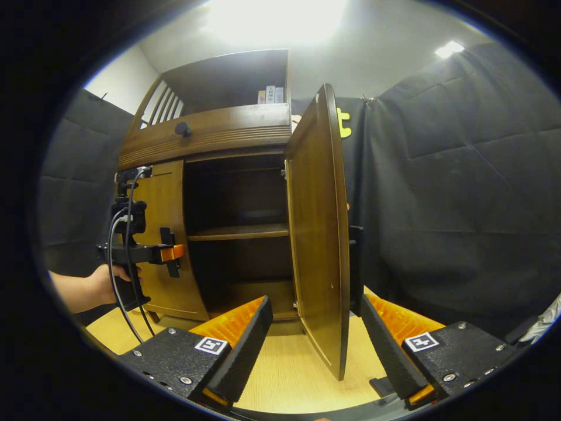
Measured from the camera, point (231, 242) is 804 mm away.
The distance from the camera to point (360, 193) comes out to 1095 mm.
The distance separating point (360, 193) and point (387, 146) is roughly 375 mm.
Taking depth into account, point (270, 265) and point (231, 242) are 209 mm apart.
Of point (340, 296) and point (261, 282), nearest the camera position is point (340, 296).
